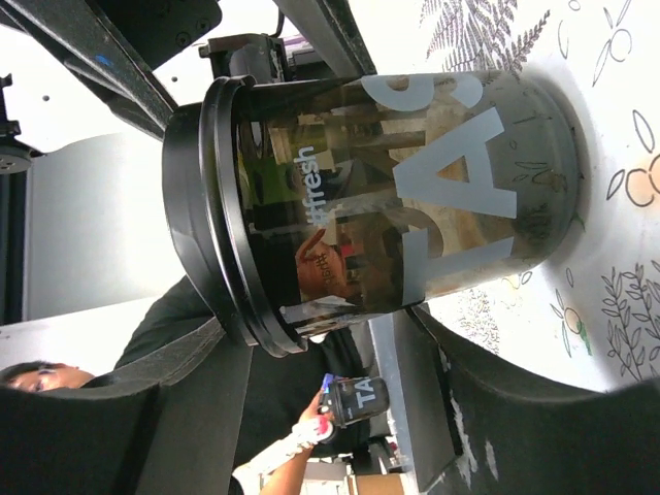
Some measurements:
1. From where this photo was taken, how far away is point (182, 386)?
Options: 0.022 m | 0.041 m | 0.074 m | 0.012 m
0.074 m
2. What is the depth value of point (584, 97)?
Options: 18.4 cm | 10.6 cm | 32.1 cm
10.6 cm
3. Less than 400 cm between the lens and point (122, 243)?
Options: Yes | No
Yes
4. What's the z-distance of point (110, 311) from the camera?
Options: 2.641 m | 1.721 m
2.641 m
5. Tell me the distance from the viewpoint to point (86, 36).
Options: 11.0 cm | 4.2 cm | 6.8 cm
11.0 cm
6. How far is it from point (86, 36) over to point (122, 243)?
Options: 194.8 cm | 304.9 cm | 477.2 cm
304.9 cm
